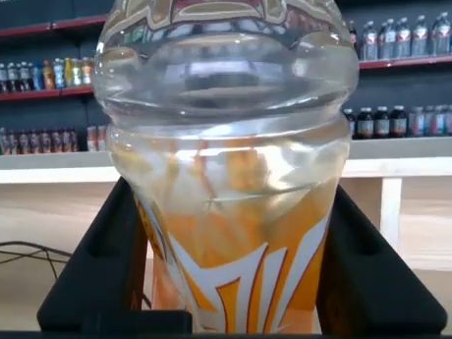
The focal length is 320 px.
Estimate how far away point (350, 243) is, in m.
0.08
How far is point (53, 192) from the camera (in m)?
0.52
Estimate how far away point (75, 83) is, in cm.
180.2
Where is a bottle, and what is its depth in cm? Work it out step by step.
Location: (420, 32)
Edges: (419, 56), (421, 15)
Apparent size = √((421 − 419)² + (56 − 15)²) = 41 px
True size ≈ 17.7 cm
Distance = focal length × true size / apparent size = 320 × 17.7 / 41 = 138.1 cm
